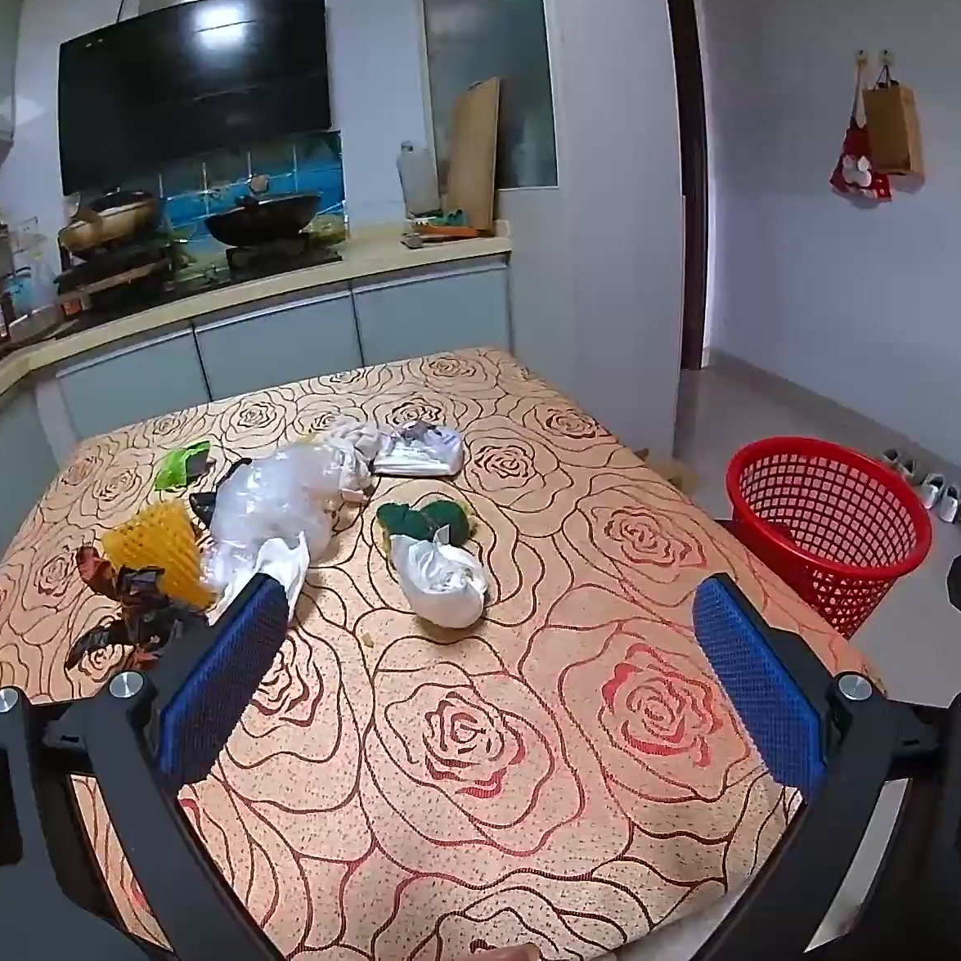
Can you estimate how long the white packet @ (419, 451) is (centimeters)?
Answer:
7.4 cm.
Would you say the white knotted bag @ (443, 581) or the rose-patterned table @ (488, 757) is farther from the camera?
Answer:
The white knotted bag.
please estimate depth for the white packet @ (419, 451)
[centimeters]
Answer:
43.2 cm.
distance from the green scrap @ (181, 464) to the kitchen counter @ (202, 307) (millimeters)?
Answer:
645 mm.
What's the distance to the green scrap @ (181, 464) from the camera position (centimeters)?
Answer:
43.8 cm.
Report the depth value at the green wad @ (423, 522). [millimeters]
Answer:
327 mm.
